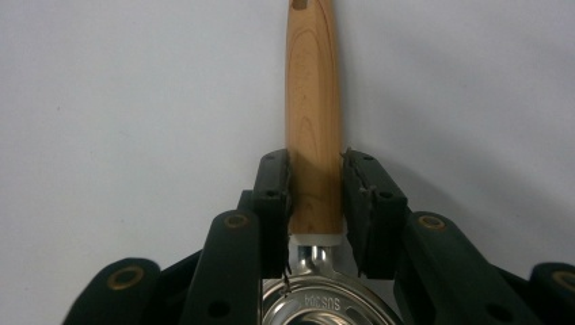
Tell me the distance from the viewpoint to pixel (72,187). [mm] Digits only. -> 150
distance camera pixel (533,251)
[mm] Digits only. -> 104
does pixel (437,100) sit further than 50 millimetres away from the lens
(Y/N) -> Y
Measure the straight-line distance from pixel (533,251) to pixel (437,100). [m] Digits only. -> 0.064
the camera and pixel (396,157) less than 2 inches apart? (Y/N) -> N
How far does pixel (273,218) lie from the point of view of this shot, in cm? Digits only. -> 7.6
